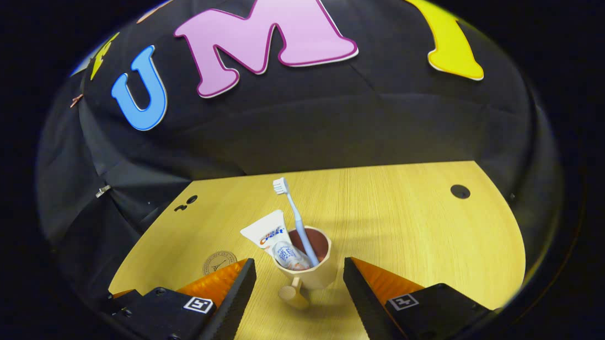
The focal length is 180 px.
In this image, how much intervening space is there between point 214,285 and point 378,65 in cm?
41.2

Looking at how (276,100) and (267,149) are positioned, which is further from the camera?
(267,149)

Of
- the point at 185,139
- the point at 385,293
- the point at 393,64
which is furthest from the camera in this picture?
the point at 185,139

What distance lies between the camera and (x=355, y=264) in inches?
4.50

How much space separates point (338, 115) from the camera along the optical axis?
1.183 feet

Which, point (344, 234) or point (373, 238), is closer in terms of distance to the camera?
point (373, 238)

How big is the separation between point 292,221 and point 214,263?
208 millimetres

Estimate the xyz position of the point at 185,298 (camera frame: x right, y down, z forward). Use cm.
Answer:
(-6.1, 7.5, 5.2)

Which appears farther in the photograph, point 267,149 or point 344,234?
point 267,149

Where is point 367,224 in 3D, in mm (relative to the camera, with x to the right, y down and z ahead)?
(124, 114, 306)

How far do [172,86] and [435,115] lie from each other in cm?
63.6

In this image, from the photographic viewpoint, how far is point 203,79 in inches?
12.00

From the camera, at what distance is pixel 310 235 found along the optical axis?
22.8 cm

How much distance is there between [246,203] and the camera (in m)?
0.466

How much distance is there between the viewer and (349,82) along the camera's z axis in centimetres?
29.8

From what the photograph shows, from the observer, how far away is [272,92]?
0.334m

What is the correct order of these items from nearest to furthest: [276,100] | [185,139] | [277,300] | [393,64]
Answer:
[277,300], [393,64], [276,100], [185,139]

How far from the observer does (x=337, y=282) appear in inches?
8.58

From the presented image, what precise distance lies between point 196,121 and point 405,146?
0.544 metres

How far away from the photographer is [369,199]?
36.1cm

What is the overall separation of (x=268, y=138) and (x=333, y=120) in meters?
0.169

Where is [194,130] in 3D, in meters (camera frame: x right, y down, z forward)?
(-0.305, -0.136, 0.428)

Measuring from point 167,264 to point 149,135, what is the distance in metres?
0.488
